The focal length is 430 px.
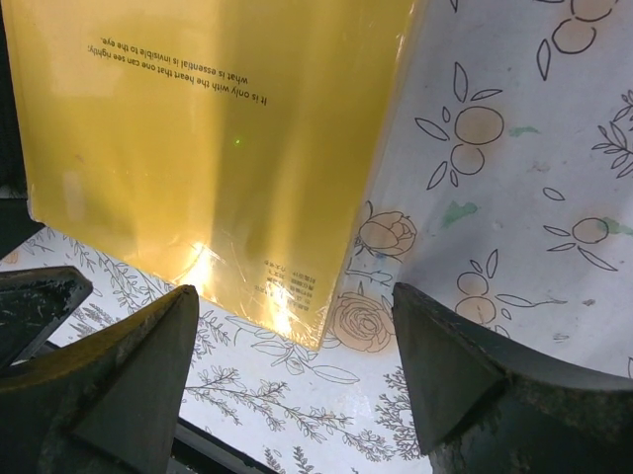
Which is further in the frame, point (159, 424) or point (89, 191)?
point (89, 191)

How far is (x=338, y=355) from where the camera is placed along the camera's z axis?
17.6 centimetres

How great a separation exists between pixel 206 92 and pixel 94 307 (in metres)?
0.154

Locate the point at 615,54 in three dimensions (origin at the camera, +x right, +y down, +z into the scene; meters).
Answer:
(0.072, -0.044, 0.106)

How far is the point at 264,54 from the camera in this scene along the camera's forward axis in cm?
12.1

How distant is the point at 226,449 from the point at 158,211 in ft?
0.487

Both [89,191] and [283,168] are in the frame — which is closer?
[283,168]

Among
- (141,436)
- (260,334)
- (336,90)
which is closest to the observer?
(141,436)

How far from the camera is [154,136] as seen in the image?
0.147 m

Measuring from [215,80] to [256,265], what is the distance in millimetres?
64

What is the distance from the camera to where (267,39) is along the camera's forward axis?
0.119 metres

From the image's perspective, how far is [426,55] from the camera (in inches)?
4.75

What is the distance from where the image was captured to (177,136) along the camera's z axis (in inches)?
5.64

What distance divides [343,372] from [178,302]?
0.084 meters

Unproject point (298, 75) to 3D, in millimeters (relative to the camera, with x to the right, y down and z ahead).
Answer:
(-5, -45, 120)

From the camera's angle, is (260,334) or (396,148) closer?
(396,148)

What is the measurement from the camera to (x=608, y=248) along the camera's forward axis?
0.123 metres

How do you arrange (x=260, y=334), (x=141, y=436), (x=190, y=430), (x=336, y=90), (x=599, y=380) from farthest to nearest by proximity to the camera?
(x=190, y=430) > (x=260, y=334) > (x=336, y=90) > (x=141, y=436) > (x=599, y=380)

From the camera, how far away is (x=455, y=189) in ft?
0.434

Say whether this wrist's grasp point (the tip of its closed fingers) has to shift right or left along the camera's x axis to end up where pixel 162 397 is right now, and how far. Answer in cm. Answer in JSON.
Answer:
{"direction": "left", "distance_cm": 3.2}

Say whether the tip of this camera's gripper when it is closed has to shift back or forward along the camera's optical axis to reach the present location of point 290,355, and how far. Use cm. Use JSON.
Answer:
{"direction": "forward", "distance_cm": 3.7}

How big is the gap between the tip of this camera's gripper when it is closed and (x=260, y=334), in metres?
0.048

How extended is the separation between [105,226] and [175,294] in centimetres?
6.8

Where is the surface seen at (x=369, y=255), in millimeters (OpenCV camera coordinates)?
(18, 6, 152)

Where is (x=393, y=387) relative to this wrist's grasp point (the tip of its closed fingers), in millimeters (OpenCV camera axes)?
(38, 40, 23)

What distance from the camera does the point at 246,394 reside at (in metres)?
0.208

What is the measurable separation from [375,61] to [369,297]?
8.3 centimetres
